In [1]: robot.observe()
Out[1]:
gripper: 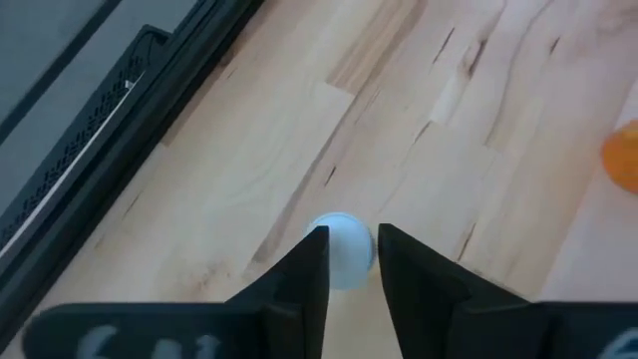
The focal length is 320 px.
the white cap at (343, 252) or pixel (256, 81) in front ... the white cap at (343, 252)
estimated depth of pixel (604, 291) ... 150 mm
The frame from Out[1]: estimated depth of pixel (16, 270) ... 182 mm
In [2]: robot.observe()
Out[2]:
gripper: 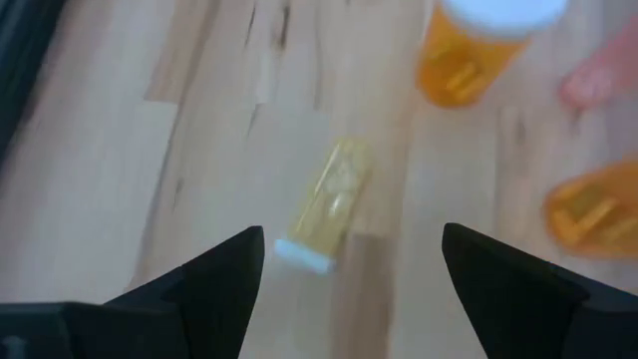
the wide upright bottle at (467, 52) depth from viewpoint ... 129 mm
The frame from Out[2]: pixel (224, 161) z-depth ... 176 mm
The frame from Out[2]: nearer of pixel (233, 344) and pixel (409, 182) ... pixel (233, 344)
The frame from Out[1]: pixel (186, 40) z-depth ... 206 mm
